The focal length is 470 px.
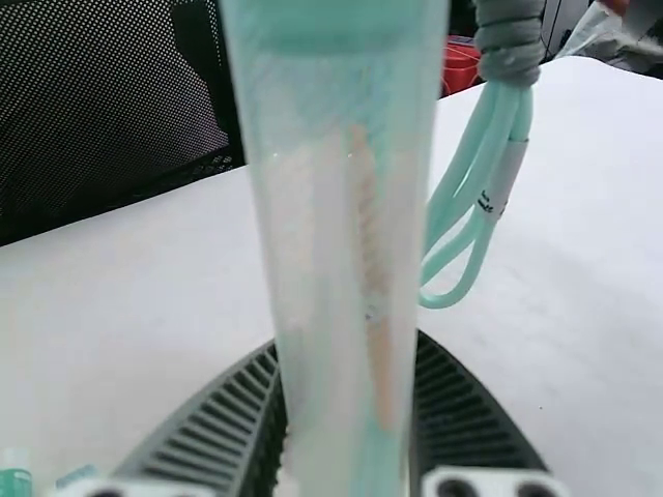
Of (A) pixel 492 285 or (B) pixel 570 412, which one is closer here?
(B) pixel 570 412

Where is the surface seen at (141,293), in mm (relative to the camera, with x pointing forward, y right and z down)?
(336, -137, 31)

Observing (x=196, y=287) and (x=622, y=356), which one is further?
(x=196, y=287)

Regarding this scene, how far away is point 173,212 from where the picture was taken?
415 millimetres

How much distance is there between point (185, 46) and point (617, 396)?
0.526 metres

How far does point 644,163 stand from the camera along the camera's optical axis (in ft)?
1.315

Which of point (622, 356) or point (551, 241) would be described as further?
point (551, 241)

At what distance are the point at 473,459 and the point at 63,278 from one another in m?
0.354

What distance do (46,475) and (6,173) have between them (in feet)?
1.264

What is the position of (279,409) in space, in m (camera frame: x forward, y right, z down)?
(0.119, -0.014, 0.040)

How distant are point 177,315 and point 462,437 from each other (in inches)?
9.96

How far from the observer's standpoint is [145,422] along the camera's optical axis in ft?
0.828

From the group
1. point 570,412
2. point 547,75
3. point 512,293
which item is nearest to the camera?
point 570,412

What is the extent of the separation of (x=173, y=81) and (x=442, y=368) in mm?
523

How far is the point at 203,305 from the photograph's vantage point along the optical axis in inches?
12.56

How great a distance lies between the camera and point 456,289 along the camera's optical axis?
295 mm

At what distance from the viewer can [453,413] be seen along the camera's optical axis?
0.107 m

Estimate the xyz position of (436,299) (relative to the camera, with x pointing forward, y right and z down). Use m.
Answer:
(0.295, 0.066, 0.031)

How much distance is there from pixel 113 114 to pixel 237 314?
34.2 centimetres

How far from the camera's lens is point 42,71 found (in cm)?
46.2

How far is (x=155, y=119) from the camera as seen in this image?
557 millimetres

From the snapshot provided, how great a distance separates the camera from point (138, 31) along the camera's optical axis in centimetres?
49.2

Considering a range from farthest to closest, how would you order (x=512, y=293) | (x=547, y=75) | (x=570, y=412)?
(x=547, y=75), (x=512, y=293), (x=570, y=412)
